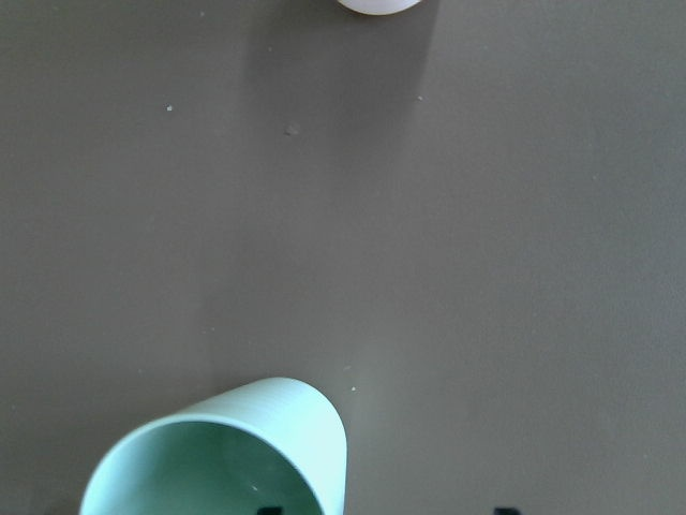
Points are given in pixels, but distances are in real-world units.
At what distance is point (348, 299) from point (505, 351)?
68 millimetres

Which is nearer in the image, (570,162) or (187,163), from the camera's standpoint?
(570,162)

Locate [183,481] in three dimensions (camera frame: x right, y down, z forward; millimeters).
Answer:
(-64, 89, 197)

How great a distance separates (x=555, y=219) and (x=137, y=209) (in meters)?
0.183

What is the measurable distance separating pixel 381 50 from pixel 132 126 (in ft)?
0.388

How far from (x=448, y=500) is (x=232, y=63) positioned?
21.0 centimetres

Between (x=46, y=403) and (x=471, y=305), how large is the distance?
0.204m

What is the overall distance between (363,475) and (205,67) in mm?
193

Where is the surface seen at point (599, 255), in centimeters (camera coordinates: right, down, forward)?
(10.2, 0.0, 19.7)

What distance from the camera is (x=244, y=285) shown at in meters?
0.220

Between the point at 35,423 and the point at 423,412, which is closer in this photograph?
the point at 423,412

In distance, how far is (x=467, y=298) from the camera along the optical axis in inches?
8.08

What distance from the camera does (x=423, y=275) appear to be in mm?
208

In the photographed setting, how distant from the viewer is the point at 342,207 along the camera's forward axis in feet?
0.700

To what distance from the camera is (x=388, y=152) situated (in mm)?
210

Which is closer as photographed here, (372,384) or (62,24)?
(372,384)

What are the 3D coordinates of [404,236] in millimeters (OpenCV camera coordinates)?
(25, -8, 209)

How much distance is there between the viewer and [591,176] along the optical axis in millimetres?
198

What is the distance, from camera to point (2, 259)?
24.0cm

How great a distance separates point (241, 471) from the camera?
0.218 meters

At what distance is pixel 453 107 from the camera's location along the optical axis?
0.675 feet
